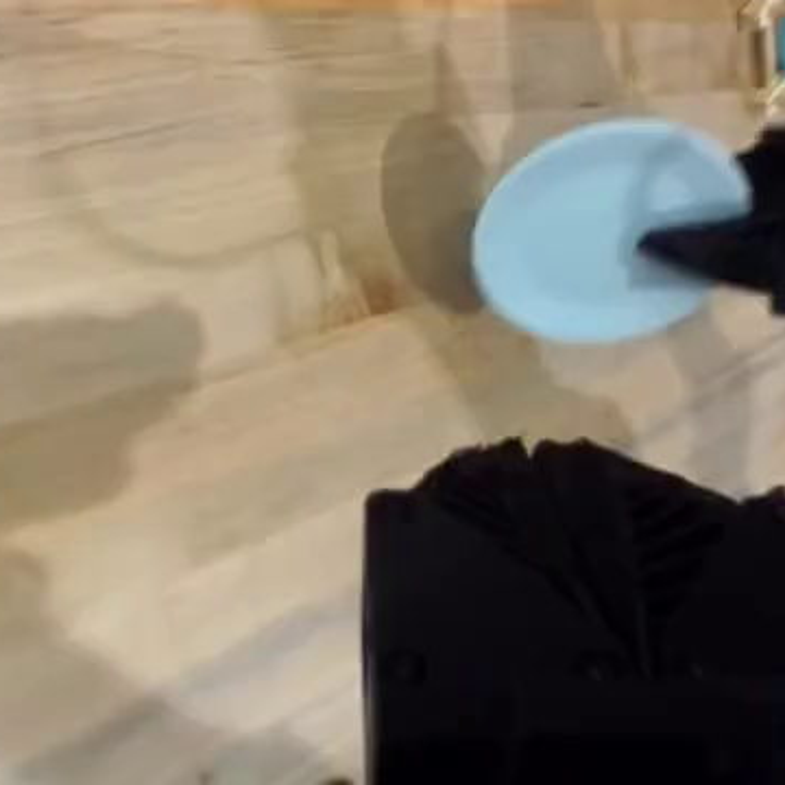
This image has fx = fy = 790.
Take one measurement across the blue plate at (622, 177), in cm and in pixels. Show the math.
Real span ≈ 11.0 cm
Opposite edges: (550, 339), (658, 123)
Apparent span = √((658 - 550)² + (339 - 123)²) = 241 px
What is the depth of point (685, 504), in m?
0.17
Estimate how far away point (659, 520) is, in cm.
16.3
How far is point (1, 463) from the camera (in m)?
0.29
